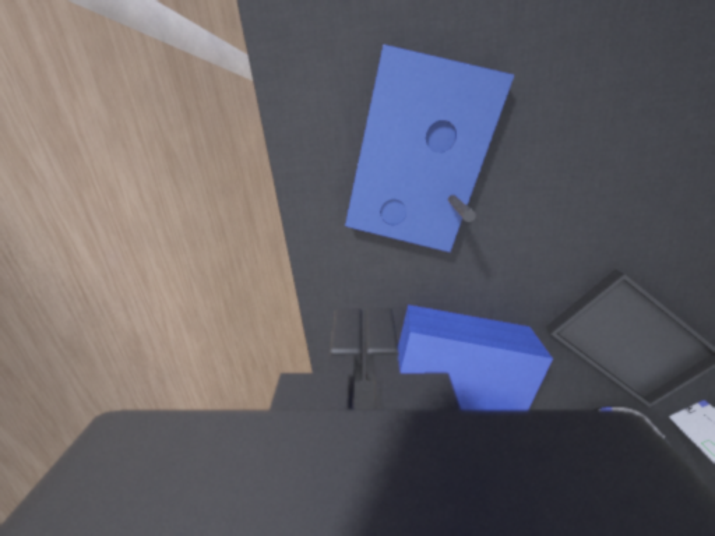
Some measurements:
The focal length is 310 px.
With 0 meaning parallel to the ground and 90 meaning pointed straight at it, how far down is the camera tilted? 67°
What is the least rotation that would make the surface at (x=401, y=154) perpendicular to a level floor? 90°
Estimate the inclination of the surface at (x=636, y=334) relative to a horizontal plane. 0°
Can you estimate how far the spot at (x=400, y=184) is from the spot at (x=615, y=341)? 25.8 centimeters
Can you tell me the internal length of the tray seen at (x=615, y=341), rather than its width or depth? 12.9 centimeters
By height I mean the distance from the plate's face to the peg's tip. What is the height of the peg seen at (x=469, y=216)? 6.2 centimeters
